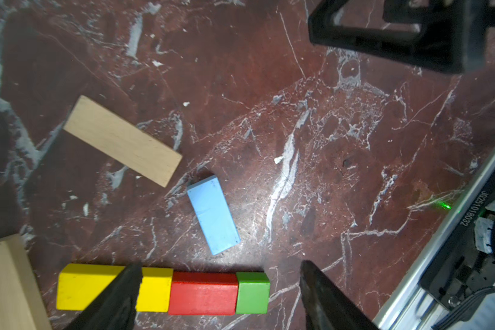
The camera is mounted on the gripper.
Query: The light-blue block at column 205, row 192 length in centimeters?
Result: 6.2 cm
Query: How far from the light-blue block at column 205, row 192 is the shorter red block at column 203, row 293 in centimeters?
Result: 8.6 cm
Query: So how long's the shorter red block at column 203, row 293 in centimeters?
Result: 6.0 cm
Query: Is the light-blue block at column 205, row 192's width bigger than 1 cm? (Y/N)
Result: Y
